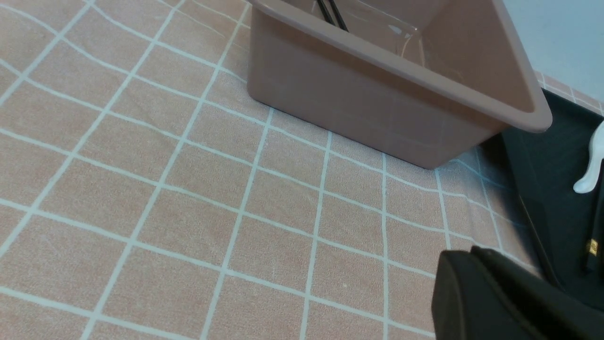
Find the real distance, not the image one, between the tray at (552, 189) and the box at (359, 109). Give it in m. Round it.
Straight line: 0.22m.
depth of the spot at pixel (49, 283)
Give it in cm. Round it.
The spot at pixel (49, 283) sits about 18cm away.
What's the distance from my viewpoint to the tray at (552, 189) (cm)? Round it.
Around 39cm.
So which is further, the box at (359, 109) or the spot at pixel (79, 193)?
The box at (359, 109) sits farther back.
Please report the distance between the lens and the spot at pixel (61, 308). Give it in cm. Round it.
The camera is 18cm from the spot at pixel (61, 308).
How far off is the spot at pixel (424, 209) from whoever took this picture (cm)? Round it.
That's 31cm.
